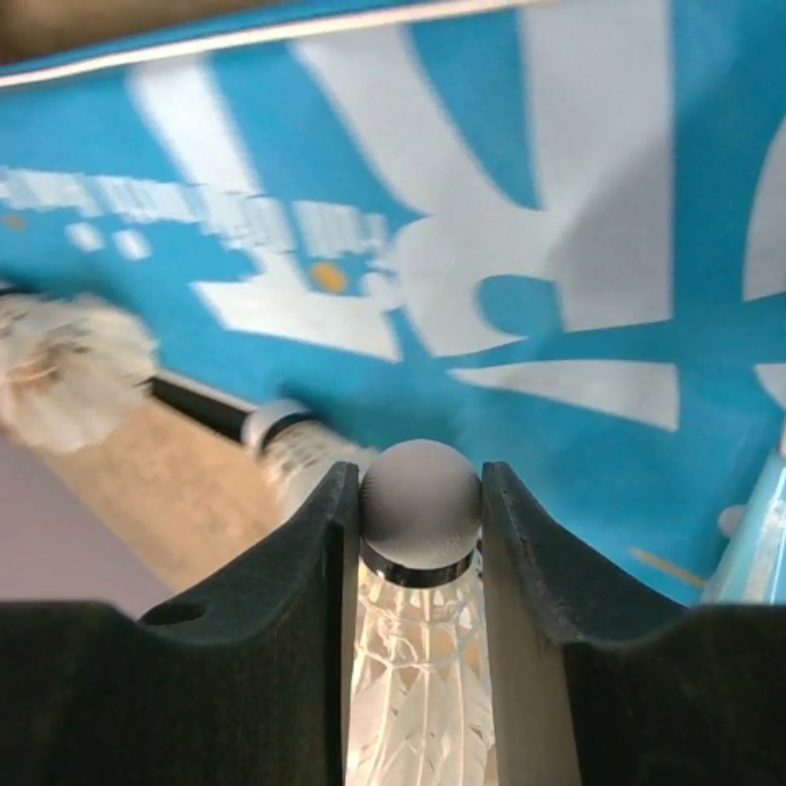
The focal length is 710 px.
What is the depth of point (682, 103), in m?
0.125
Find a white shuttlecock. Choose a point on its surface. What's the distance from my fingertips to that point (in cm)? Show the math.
Where the fingertips would meet: pixel (423, 477), depth ≈ 15.0 cm
White shuttlecock: pixel (67, 351), depth ≈ 28.6 cm
Ahead = object depth - fingertip depth = 28.6 - 15.0 = 13.6 cm
Right of the fingertips ≈ -14.5 cm
Down from the fingertips ≈ -3.7 cm
Distance = sqrt(ahead^2 + right^2 + down^2) = sqrt(13.6^2 + (-14.5)^2 + (-3.7)^2) = 20.2 cm
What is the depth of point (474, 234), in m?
0.170
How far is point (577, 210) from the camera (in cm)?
15.0
